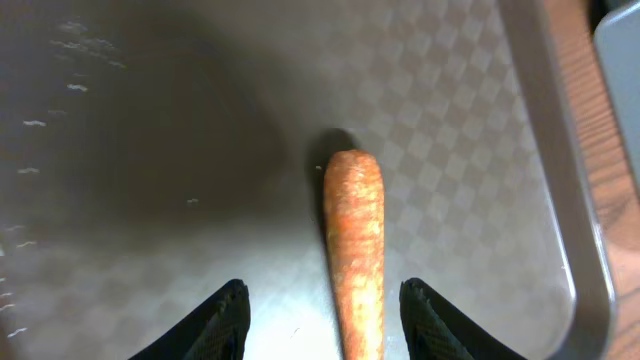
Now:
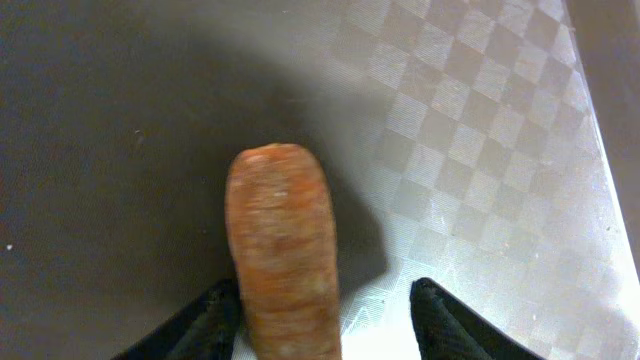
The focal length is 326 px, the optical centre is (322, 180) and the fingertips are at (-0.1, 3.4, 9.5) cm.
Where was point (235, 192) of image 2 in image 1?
[335, 172]
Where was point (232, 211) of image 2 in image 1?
[332, 183]
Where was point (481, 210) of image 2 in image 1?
[464, 209]
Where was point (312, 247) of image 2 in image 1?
[374, 206]
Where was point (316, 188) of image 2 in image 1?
[377, 174]
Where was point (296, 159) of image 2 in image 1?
[368, 157]
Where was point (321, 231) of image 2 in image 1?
[379, 198]
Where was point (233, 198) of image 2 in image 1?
[333, 176]
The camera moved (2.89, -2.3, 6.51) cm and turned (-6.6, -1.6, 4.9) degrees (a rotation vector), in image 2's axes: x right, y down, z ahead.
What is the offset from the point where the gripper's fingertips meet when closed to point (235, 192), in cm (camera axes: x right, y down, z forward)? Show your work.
In image 1: (335, 172)
Lens distortion: small
With the camera's turn undone = (335, 172) rotated by (6.6, 1.6, -4.9) degrees = (342, 133)
Parallax in x = 342 - 235 = 107 px
Pixels from centre = 342 - 322 = 20 px
Depth = (focal length × move right - pixels from centre × move ahead) / parallax = (326 × 2.89 - 20 × 6.51) / 107 = (942.14 - 130.2) / 107 = 811.94 / 107 = 7.6 cm
Right of the camera = (x - centre x) × depth / focal length = (235 - 322) × 7.6 / 326 = -2.0 cm
Down from the camera = (y - centre y) × depth / focal length = (192 - 180) × 7.6 / 326 = 0.3 cm
Offset = (right, down, depth) - fingertips = (-2.0, 0.3, 7.6) - (-0.1, 3.4, 9.5) = (-1.9, -3.1, -1.9) cm
Between the fingers? no
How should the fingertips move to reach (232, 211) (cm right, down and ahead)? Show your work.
In image 1: (332, 183)
Lens distortion: small
With the camera's turn undone = (332, 183) rotated by (6.6, 1.6, -4.9) degrees = (340, 144)
Parallax in x = 340 - 232 = 108 px
Pixels from centre = 340 - 322 = 18 px
Depth = (focal length × move right - pixels from centre × move ahead) / parallax = (326 × 2.89 - 18 × 6.51) / 108 = (942.14 - 117.18) / 108 = 824.96 / 108 = 7.6 cm
Right of the camera = (x - centre x) × depth / focal length = (232 - 322) × 7.6 / 326 = -2.1 cm
Down from the camera = (y - centre y) × depth / focal length = (211 - 180) × 7.6 / 326 = 0.7 cm
Offset = (right, down, depth) - fingertips = (-2.1, 0.7, 7.6) - (-0.1, 3.4, 9.5) = (-2.0, -2.7, -1.9) cm
Between the fingers? no
